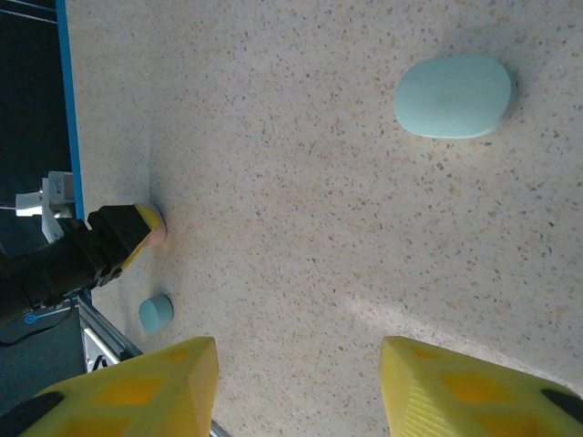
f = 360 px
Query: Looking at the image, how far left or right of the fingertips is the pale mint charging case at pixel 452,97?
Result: right: 7.9 cm
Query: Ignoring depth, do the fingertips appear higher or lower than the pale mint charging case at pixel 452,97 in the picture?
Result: lower
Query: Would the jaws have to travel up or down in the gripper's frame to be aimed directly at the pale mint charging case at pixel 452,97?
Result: up
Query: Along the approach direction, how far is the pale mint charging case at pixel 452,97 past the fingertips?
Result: about 12.1 cm
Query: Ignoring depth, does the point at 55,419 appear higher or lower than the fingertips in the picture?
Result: lower
